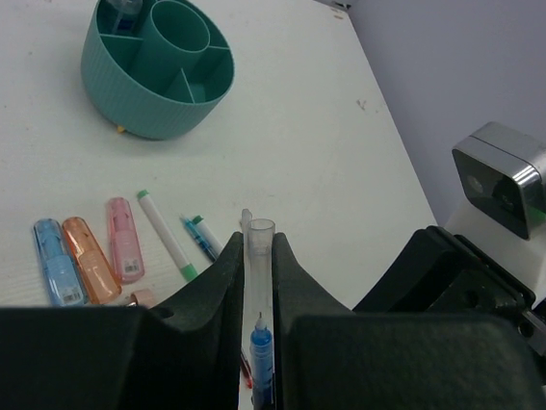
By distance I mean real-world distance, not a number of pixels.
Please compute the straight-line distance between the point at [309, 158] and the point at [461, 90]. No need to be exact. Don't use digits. thirty-eight centimetres
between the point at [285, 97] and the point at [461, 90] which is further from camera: the point at [461, 90]
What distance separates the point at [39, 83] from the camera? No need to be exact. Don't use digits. thirty-eight centimetres
